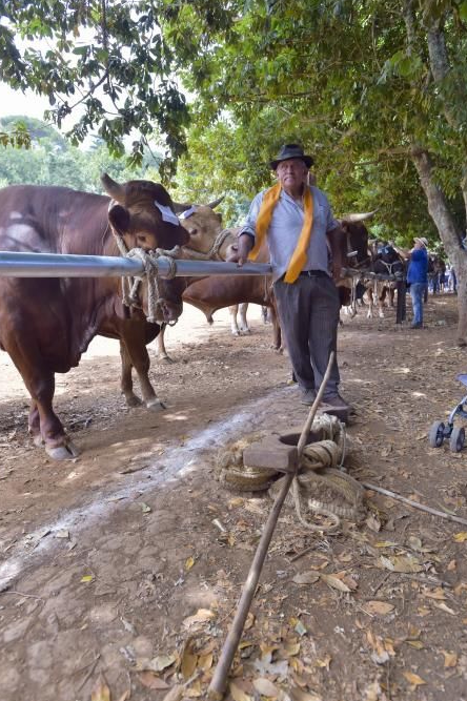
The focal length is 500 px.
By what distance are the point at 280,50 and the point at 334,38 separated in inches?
33.8

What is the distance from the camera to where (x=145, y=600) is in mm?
2057

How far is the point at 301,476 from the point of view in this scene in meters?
2.72

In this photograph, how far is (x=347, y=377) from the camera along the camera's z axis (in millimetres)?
6155

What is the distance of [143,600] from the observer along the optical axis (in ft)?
6.75

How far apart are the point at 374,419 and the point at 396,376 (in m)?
2.11

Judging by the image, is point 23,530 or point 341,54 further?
point 341,54

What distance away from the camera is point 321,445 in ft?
9.36

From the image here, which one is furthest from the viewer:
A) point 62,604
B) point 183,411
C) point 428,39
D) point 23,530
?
point 428,39

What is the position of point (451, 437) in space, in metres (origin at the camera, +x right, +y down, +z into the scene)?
(1.56, 0.62, 3.58)

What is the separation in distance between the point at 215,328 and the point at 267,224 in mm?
9178

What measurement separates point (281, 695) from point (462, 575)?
1066mm

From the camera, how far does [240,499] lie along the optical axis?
9.18 feet

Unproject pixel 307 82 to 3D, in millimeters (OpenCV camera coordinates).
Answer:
(1171, -4238, 7845)

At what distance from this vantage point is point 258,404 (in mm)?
4732

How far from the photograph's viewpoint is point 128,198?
12.5 feet

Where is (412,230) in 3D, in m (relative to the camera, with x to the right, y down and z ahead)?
(6.23, -4.16, 17.29)

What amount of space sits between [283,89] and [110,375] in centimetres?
522

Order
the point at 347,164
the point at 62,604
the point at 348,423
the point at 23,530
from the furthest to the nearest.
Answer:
the point at 347,164 → the point at 348,423 → the point at 23,530 → the point at 62,604

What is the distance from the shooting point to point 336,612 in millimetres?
1997

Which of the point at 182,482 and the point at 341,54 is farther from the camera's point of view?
the point at 341,54

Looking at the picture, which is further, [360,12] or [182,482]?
[360,12]

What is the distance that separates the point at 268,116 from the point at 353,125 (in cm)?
280
